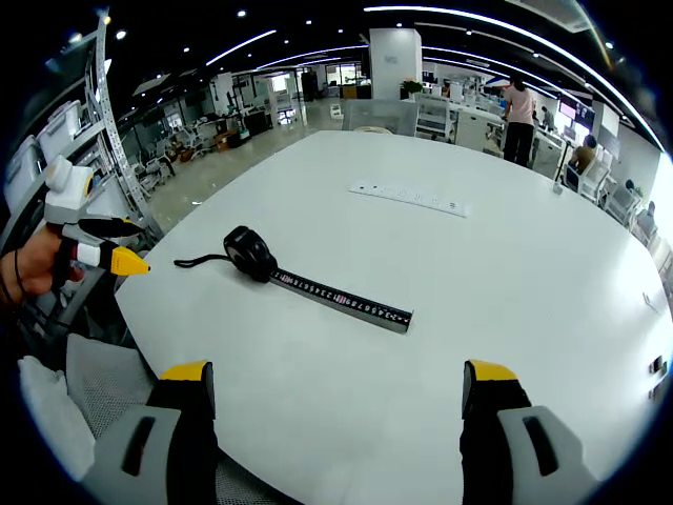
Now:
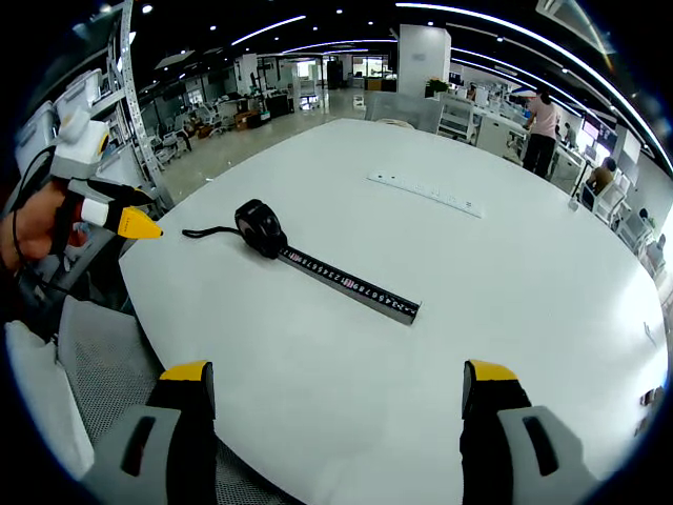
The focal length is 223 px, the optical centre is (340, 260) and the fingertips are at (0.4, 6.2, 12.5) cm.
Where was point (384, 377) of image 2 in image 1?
[384, 385]
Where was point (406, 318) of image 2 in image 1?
[400, 327]
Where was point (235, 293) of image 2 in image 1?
[231, 318]
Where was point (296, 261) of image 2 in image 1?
[287, 283]
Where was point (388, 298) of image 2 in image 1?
[381, 309]
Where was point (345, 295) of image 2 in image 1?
[338, 311]
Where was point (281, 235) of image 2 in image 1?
[270, 258]
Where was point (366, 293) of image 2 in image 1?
[359, 307]
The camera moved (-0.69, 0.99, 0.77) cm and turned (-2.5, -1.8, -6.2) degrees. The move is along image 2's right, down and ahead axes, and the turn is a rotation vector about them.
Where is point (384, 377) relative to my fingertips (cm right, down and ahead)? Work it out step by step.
In image 1: (384, 385)
Lens distortion: too large to triangulate
Depth by eye: about 23.3 cm
Right of the camera: about 5.2 cm
Down from the camera: about 13.7 cm
From the fingertips = (right, down, depth) - fingertips = (5.2, 13.7, 23.3) - (0.4, 6.2, 12.5) = (4.8, 7.5, 10.8) cm
Between the fingers? no
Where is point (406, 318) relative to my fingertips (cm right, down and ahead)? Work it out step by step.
In image 1: (400, 327)
Lens distortion: small
Without the rotation = (400, 327) rotated by (2.5, 1.8, 6.2) degrees = (400, 323)
Disparity in x = 400 - 406 = -6 px, too small to triangulate
Depth by eye: about 27.1 cm
Right of the camera: about 8.6 cm
Down from the camera: about 7.4 cm
From the fingertips = (right, down, depth) - fingertips = (8.6, 7.4, 27.1) - (0.4, 6.2, 12.5) = (8.2, 1.2, 14.6) cm
Between the fingers? no
